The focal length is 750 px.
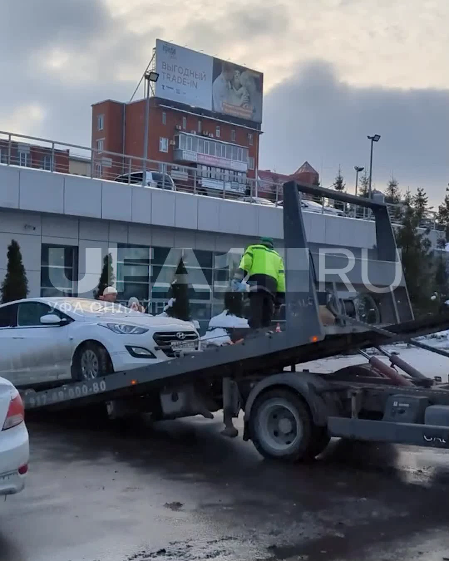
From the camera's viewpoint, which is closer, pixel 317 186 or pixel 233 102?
pixel 317 186

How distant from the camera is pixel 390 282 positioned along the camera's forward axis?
26.2 feet

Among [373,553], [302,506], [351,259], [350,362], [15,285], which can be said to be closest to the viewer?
[373,553]

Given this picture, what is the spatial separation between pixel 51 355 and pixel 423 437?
17.3ft

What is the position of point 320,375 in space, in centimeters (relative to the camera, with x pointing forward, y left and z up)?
(798, -103, -101)

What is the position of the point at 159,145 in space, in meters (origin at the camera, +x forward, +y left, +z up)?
(68.50, 5.98, 12.40)

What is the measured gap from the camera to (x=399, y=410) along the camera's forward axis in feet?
23.5

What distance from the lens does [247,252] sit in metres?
8.87

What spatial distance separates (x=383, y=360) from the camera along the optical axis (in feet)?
28.9

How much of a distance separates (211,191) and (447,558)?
76.2 ft

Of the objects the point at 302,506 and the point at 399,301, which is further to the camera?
the point at 399,301

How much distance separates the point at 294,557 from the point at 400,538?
35.1 inches

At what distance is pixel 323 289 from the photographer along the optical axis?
720 cm

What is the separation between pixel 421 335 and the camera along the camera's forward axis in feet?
25.2

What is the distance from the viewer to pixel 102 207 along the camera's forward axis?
862 inches

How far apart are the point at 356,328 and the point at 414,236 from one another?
1605cm

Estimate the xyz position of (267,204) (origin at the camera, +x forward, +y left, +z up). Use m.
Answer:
(27.42, -1.60, 2.79)

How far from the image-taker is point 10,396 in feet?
17.2

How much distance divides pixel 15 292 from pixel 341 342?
47.0ft

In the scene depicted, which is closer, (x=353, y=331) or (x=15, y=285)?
(x=353, y=331)

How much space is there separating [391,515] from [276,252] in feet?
12.0

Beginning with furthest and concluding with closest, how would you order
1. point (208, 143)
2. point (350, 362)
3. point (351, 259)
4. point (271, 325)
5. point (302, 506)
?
point (208, 143)
point (350, 362)
point (271, 325)
point (351, 259)
point (302, 506)

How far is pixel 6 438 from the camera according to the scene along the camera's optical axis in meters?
5.12
